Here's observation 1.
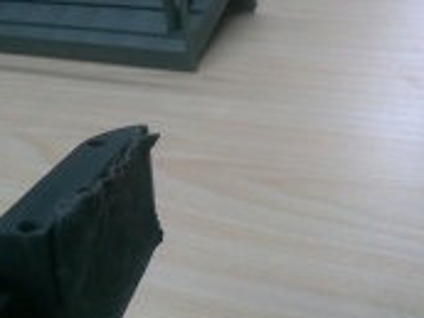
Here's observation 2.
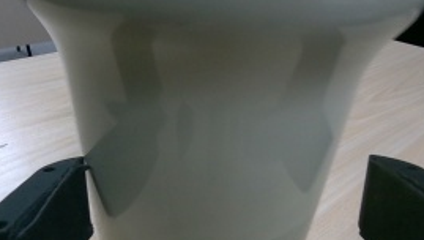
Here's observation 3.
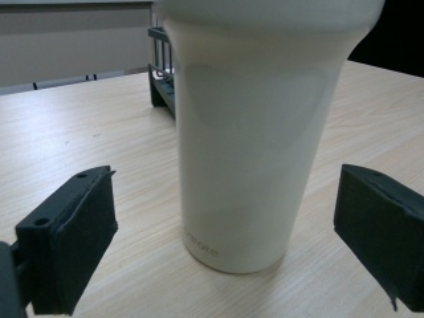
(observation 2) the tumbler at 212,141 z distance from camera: 3.2 inches.
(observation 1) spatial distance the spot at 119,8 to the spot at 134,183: 13.1 inches.
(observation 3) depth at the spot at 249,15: 4.0 inches.
